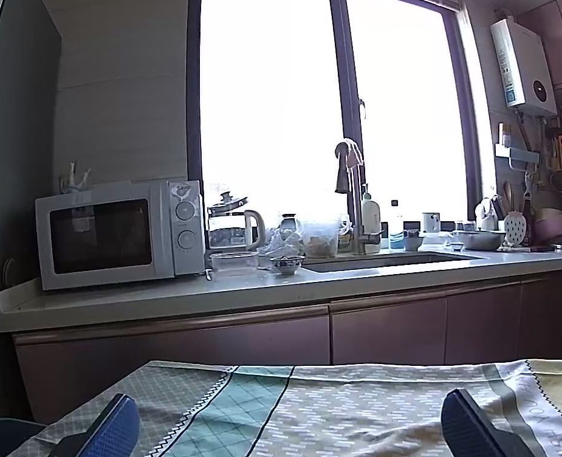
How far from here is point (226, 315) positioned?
2.452 ft

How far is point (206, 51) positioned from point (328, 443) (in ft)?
4.97

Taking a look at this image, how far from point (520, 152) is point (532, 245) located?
0.47 m

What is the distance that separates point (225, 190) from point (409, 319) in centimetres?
79.9

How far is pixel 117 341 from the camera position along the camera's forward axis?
0.68m

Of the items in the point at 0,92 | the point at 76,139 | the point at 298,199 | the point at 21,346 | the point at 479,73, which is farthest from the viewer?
the point at 479,73

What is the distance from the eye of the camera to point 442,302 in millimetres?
891

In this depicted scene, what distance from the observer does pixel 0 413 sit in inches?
21.58

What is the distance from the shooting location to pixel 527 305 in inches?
39.35

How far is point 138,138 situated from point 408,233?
1.08 metres

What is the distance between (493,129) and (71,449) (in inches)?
80.28

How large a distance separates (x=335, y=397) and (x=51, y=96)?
132.2 cm

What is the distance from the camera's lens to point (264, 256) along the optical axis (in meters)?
1.19

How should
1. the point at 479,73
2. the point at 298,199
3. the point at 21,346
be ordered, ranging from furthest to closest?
the point at 479,73, the point at 298,199, the point at 21,346

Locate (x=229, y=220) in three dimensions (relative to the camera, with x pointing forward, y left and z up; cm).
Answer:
(126.2, 17.4, 2.7)

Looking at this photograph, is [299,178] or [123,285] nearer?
[123,285]

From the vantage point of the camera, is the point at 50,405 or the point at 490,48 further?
the point at 490,48

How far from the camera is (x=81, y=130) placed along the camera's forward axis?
1180 mm

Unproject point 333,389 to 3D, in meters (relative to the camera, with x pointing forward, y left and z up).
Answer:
(0.436, -0.067, -0.202)

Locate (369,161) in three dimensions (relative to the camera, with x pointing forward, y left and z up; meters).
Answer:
(1.622, -0.388, 0.304)

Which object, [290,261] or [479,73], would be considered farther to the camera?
[479,73]

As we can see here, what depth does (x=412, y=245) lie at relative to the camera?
4.727ft

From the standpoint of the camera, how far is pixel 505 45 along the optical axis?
1595mm
